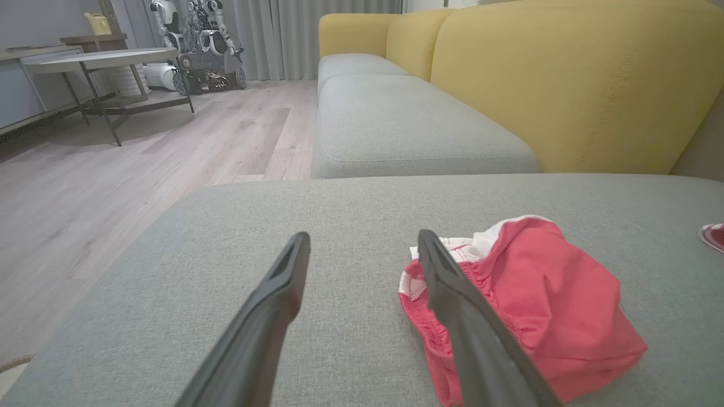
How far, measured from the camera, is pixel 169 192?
3.709 ft

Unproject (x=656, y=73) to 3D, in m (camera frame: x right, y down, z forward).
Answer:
(0.580, -0.279, 0.505)

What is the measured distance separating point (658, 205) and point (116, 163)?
6.475ft

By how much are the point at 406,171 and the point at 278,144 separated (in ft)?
3.806

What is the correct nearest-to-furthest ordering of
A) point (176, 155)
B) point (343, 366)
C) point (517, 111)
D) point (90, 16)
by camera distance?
1. point (343, 366)
2. point (517, 111)
3. point (176, 155)
4. point (90, 16)

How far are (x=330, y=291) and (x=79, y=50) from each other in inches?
112.93

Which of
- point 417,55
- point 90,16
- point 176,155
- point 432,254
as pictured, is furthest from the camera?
point 90,16

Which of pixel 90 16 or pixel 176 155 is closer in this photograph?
pixel 176 155

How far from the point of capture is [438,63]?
1.393m

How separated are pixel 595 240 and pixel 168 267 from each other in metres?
0.483

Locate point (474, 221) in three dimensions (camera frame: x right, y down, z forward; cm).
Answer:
(14.0, 0.8, 34.3)

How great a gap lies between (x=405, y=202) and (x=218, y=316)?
0.260 metres

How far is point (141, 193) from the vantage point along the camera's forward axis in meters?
1.127

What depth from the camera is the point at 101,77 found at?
2.336 m

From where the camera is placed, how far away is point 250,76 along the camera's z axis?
10.858 feet

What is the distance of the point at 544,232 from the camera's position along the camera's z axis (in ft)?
0.777

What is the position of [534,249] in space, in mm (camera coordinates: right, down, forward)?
(141, 28, 222)

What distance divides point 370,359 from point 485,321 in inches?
6.63

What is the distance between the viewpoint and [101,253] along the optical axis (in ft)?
2.728

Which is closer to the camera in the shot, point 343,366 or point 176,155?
point 343,366

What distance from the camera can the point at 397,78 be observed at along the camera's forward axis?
4.308 feet

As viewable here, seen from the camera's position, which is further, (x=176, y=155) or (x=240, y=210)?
(x=176, y=155)

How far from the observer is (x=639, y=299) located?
0.246 m
